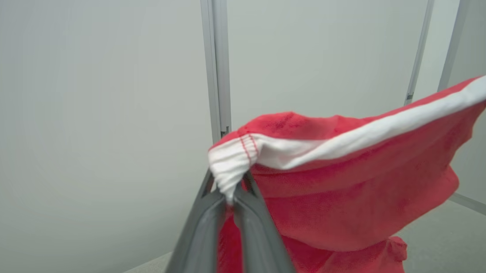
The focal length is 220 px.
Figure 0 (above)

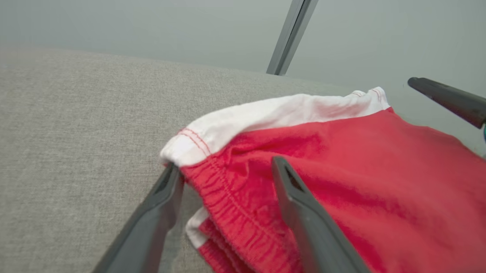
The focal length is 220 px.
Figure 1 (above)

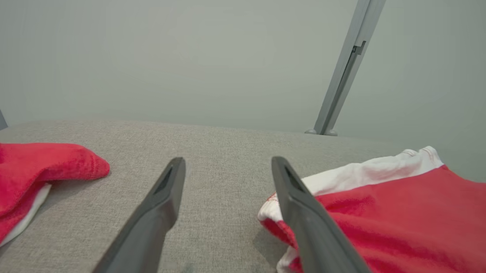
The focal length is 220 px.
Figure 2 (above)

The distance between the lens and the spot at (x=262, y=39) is 555 mm.
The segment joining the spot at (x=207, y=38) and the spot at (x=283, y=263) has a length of 528 mm.
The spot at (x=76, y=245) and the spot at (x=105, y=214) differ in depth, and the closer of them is the spot at (x=76, y=245).
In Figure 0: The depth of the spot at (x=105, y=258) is 572 mm.
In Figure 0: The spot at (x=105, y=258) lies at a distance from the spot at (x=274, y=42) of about 813 mm.
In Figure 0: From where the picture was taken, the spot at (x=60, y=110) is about 440 mm away.
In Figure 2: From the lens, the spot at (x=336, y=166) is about 288 mm away.
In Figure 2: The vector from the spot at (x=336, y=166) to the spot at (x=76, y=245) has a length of 285 mm.
